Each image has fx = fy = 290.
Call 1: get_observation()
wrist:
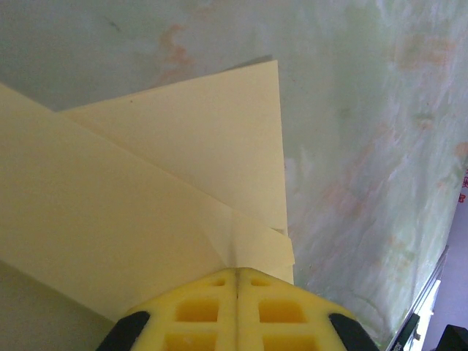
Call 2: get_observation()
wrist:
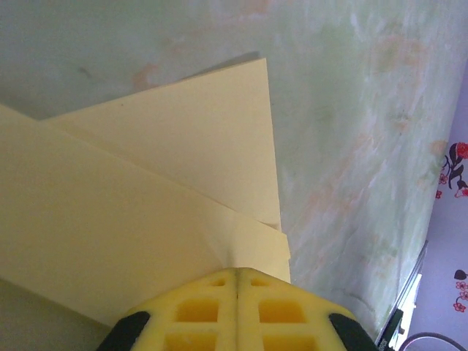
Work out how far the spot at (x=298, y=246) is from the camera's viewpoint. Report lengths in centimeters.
13.0

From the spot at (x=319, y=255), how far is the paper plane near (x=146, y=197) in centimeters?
11.6

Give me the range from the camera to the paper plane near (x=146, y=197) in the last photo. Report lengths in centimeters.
6.6

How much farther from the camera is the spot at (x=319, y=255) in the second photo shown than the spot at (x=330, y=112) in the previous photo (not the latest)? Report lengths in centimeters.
3.8

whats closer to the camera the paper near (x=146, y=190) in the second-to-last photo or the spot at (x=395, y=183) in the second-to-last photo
paper near (x=146, y=190) in the second-to-last photo

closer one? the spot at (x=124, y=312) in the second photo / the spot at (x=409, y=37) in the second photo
spot at (x=124, y=312) in the second photo

